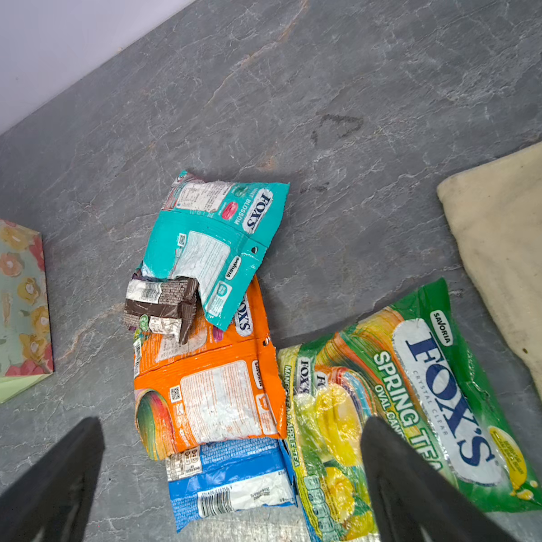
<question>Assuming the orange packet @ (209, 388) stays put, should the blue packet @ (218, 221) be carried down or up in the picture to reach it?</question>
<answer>down</answer>
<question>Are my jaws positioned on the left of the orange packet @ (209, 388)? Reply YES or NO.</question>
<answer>NO</answer>
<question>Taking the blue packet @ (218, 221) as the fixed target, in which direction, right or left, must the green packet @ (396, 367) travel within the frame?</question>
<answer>left</answer>
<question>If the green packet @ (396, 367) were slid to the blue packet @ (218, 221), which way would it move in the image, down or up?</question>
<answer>up</answer>
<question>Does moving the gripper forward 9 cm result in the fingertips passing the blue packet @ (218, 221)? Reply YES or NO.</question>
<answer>NO</answer>
